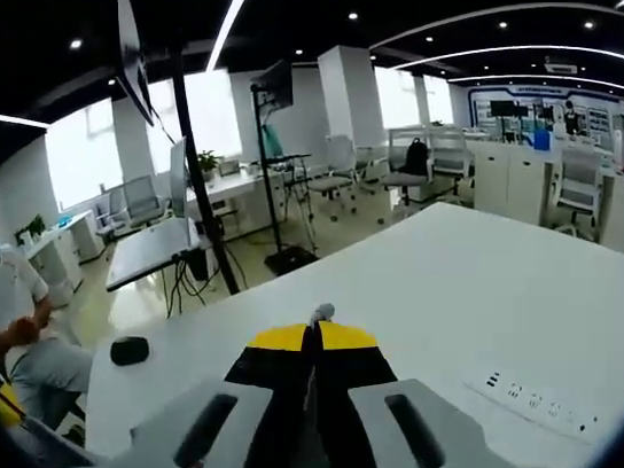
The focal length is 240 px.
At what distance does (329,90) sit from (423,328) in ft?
15.031

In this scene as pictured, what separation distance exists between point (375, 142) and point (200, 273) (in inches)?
146.77

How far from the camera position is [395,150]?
8.391 ft

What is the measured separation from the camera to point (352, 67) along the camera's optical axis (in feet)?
11.757

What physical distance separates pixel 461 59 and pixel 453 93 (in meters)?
1.399

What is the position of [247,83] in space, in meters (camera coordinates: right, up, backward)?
(-1.293, 3.005, -4.044)

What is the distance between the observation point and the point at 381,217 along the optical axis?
2718 mm

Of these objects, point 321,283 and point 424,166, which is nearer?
point 321,283

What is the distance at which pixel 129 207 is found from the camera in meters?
2.652

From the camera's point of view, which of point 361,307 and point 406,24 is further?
point 406,24

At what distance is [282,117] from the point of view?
4362mm

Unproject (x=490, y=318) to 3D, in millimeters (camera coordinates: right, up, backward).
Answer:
(312, -155, -321)

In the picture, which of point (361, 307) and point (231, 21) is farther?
point (231, 21)

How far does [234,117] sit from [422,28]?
387.0cm

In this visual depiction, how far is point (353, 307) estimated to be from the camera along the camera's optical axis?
44.1 centimetres

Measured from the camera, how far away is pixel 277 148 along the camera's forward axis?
5.255ft

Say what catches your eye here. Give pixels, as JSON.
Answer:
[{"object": "seated person", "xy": [12, 303]}, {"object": "power strip", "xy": [528, 397]}]

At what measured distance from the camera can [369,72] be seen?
3806 mm
